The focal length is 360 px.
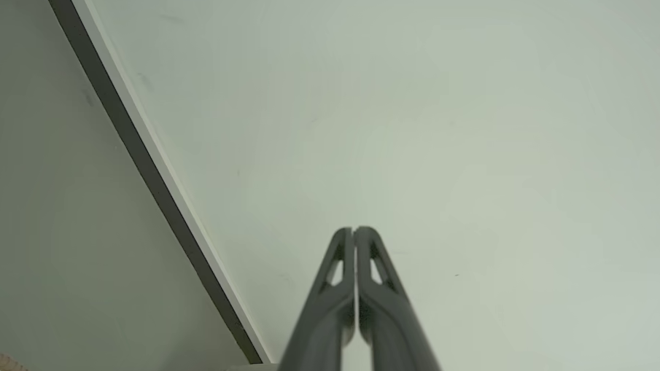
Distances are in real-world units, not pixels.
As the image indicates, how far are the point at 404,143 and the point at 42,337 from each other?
619 mm

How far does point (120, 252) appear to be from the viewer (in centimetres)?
64.2

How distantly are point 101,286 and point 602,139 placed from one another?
882 mm

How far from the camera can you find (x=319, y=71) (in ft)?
1.962

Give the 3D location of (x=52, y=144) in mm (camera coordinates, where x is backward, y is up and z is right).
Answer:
(-556, 62, -424)

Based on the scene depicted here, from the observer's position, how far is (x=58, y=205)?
0.546 m

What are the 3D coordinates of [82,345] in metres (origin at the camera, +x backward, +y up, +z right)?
(-0.530, -0.244, -0.376)

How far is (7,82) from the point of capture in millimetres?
507

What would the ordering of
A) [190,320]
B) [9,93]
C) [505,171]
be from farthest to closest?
1. [190,320]
2. [505,171]
3. [9,93]

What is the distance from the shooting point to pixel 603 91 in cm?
55.3

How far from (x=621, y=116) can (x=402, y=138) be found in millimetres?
365

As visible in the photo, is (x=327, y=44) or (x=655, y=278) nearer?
(x=327, y=44)

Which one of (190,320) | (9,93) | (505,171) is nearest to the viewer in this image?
(9,93)

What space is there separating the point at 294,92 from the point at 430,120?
23.6 cm

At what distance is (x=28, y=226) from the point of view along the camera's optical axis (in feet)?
1.625

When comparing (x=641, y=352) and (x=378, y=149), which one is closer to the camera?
(x=378, y=149)

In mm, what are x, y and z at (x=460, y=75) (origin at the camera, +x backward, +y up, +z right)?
(-574, 177, 210)

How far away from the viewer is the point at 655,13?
0.494 metres

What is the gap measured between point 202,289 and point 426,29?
0.729m

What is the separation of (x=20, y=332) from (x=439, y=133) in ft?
2.227

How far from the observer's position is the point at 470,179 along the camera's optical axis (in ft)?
2.138

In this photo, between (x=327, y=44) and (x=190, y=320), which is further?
(x=190, y=320)

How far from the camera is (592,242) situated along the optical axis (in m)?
0.679
